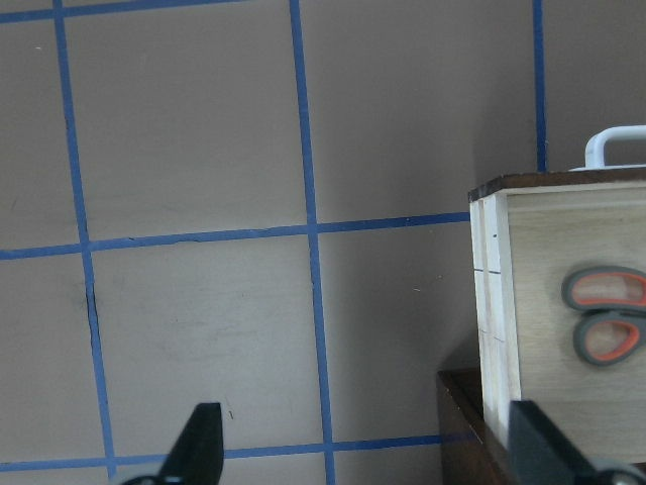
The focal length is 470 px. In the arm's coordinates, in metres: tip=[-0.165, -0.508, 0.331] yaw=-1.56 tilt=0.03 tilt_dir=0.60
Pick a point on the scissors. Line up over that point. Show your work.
Scissors: pixel (607, 292)
Spot straight below the gripper: (343, 273)
Error right in the picture: about 0.210 m
Error up in the picture: about 0.001 m
Picture right, in the arm's axes = (cos(yaw), sin(yaw)) = (cos(-1.56), sin(-1.56)) = (0.011, -1.000)
Picture up, in the arm's axes = (-sin(yaw), cos(yaw)) = (1.000, 0.011)
Move = error right * picture right + error up * picture up = 0.210 * (0.011, -1.000) + 0.001 * (1.000, 0.011) = (0.003, -0.210) m
Target = tip + move = (-0.165, -0.508) + (0.003, -0.210) = (-0.162, -0.718) m
Length of the move = sqrt(0.003^2 + (-0.210)^2) = 0.210 m
Lined up before moving (within 0.02 m)? 0.210 >= 0.02, so no
